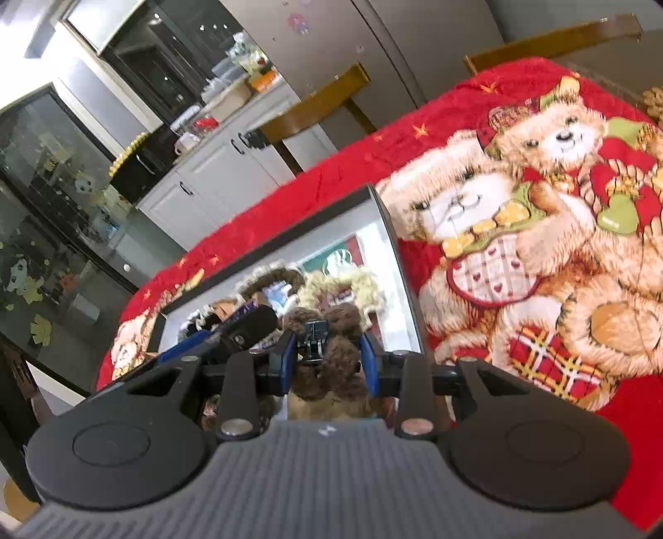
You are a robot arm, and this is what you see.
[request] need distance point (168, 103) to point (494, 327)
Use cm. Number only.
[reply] 238.0
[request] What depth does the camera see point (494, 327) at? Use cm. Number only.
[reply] 16.3
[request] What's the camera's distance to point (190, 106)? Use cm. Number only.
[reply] 180.7
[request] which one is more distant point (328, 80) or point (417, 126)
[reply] point (328, 80)
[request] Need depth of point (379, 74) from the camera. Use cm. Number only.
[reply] 105.0
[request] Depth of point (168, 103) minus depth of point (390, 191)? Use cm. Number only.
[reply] 149.3
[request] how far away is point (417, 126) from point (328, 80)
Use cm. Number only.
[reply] 91.1
